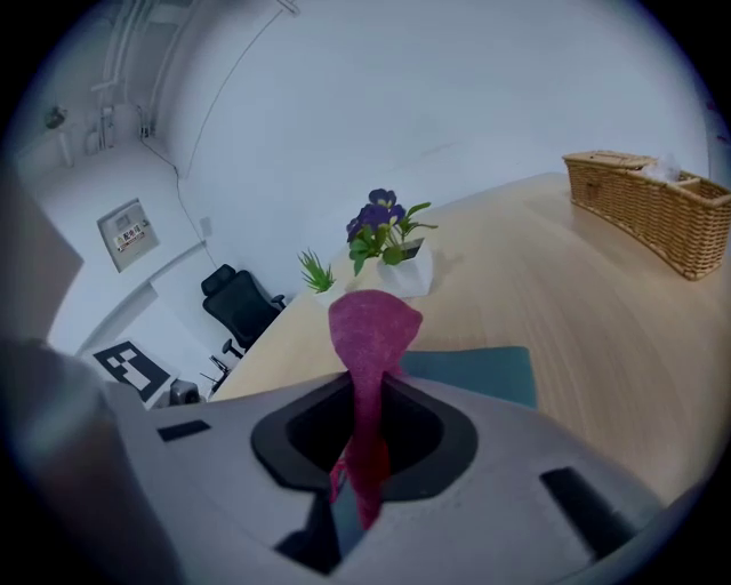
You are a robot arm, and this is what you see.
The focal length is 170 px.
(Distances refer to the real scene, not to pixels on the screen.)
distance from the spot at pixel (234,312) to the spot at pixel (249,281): 0.32 m
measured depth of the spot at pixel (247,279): 1.46 m
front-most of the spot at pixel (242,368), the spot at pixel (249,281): the spot at pixel (242,368)
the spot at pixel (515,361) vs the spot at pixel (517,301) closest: the spot at pixel (515,361)
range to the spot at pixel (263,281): 1.51 m
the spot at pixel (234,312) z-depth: 1.33 m
